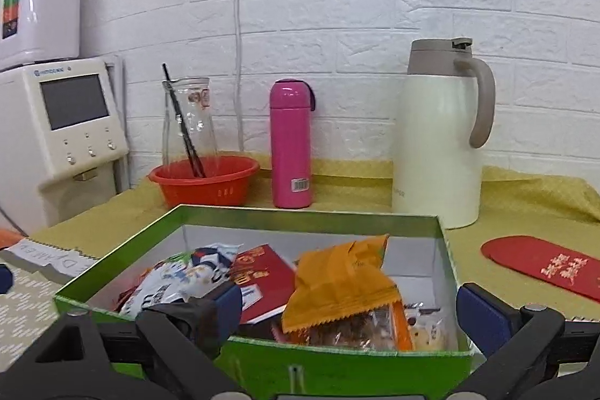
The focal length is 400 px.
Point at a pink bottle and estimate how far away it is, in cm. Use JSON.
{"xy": [291, 145], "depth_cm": 60.6}
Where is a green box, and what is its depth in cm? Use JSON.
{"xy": [350, 363], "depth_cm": 19.3}
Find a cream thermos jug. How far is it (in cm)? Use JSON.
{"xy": [439, 140], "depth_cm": 51.9}
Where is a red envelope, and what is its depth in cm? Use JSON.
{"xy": [573, 274], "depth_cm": 39.0}
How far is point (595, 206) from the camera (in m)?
0.575
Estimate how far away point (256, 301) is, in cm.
26.4
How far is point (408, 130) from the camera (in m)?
0.546
